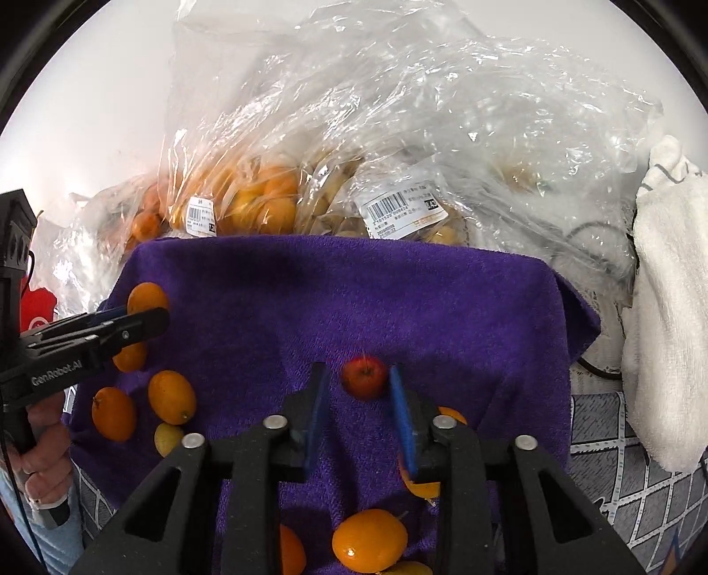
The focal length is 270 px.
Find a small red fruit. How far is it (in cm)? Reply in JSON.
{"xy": [364, 378], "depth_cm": 12.3}
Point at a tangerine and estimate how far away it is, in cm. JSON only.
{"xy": [147, 297], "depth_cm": 15.1}
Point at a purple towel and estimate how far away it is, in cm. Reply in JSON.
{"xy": [354, 301], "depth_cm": 15.6}
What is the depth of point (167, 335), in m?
0.173
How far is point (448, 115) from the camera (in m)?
0.145
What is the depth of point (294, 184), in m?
0.203
